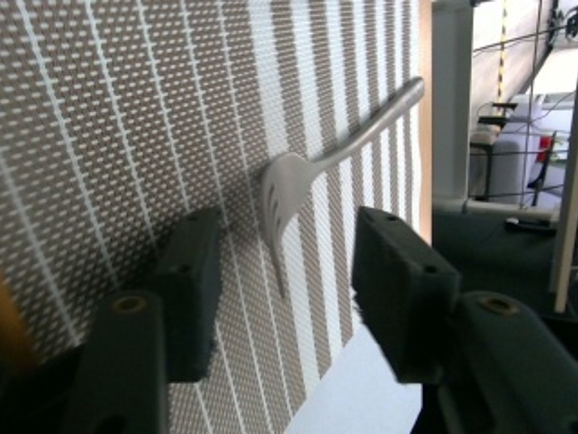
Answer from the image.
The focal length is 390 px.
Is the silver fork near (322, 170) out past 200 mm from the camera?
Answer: no
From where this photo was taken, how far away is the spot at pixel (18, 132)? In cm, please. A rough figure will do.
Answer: 6 cm
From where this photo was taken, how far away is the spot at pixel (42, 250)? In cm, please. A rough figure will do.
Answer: 7 cm
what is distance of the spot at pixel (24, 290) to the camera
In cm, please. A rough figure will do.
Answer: 7 cm
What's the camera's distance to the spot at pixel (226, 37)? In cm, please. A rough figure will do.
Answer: 10 cm
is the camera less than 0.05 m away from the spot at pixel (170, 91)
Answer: no
